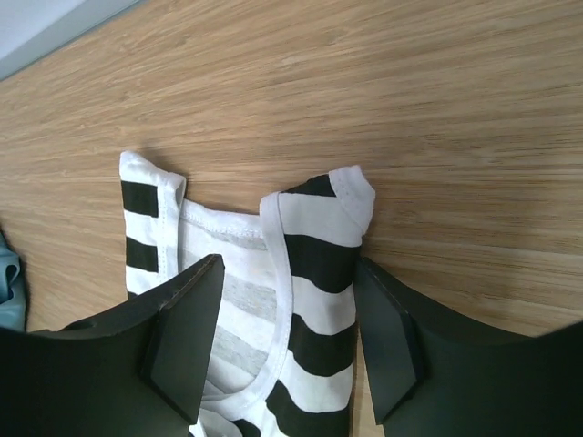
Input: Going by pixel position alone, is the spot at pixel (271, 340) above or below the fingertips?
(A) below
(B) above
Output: A
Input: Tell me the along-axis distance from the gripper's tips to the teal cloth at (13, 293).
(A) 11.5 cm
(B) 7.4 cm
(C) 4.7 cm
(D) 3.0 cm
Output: A
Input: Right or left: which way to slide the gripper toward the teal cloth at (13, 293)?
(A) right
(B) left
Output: B
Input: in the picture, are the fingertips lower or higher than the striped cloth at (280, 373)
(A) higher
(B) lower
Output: A
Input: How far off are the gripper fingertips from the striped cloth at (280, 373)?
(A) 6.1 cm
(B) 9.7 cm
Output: A
